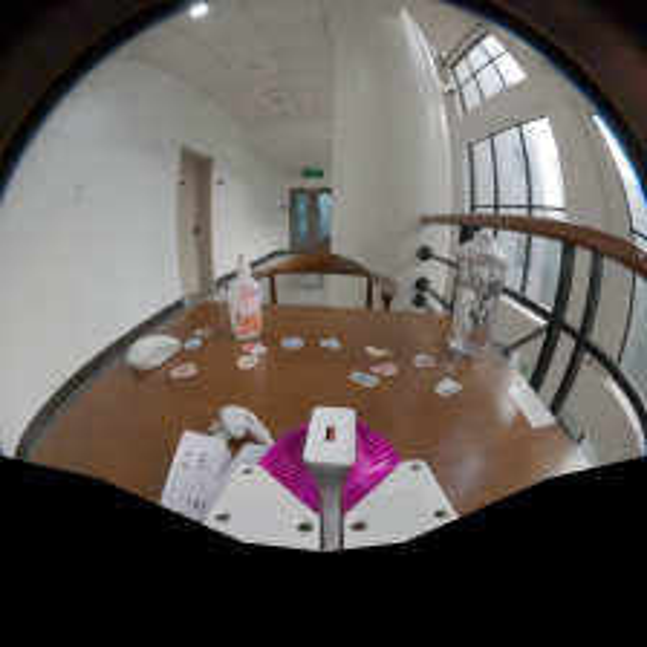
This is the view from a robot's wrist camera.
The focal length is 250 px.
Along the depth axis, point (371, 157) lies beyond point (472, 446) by 1.00 meters.
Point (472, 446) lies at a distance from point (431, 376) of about 0.14 meters.
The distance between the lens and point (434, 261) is 1.36 meters.
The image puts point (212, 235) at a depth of 3.65 meters.
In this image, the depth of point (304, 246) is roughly 7.92 meters.
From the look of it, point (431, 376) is 0.34 meters from the camera.
